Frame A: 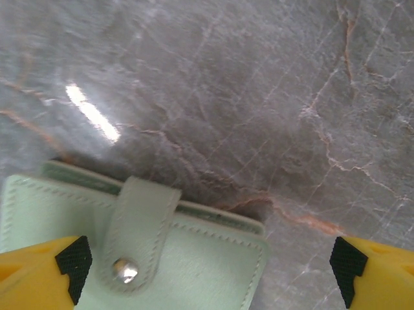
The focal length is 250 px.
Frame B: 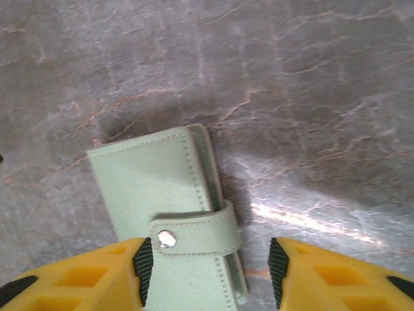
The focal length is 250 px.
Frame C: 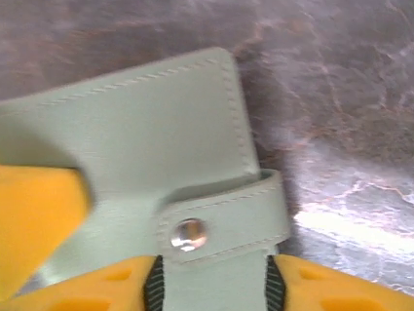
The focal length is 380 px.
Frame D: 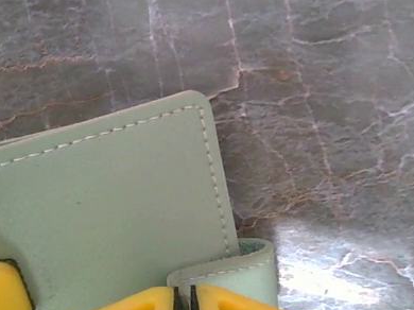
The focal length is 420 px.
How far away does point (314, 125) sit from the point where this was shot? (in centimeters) 10.9
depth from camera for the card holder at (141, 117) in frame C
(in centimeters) 11.0
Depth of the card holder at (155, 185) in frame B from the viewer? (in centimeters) 12.4
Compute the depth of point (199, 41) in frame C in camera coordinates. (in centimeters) 12.8
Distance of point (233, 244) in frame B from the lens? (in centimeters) 12.0
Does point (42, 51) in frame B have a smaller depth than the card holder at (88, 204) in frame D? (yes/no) no
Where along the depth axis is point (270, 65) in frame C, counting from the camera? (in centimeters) 12.0
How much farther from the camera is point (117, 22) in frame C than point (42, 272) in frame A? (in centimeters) 6.9
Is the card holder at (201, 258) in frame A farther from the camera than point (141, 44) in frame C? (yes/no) no
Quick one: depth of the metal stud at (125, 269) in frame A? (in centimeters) 10.2
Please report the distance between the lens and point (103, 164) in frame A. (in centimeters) 11.2
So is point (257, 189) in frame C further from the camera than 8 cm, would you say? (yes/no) yes
